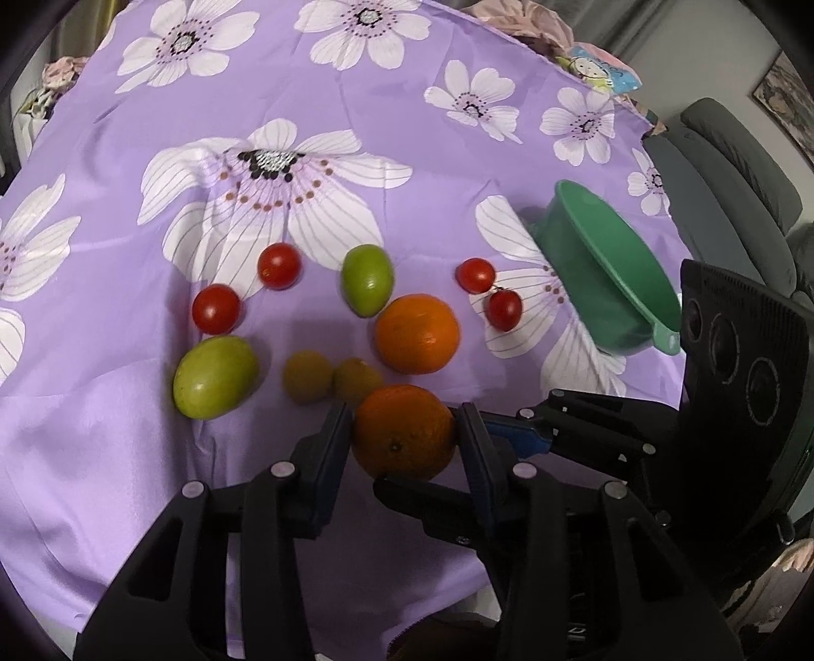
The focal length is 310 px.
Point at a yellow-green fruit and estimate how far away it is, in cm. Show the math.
Pixel: (306, 372)
Edges: (304, 404), (310, 350)
Size in the image = sqrt((310 - 304)^2 + (404 - 350)^2) = 54 px
Real size: about 2.7 cm
Distance from the camera = focal length * real size / size in the image = 310 * 2.7 / 54 = 15.5 cm
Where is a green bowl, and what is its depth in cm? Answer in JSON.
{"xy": [617, 285], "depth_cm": 19.7}
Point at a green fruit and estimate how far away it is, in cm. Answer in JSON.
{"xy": [219, 370], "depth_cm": 11.5}
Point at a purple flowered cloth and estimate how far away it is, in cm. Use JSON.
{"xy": [219, 129], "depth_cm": 23.1}
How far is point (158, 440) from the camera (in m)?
0.090
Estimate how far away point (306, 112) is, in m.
0.296
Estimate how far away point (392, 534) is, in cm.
13.2
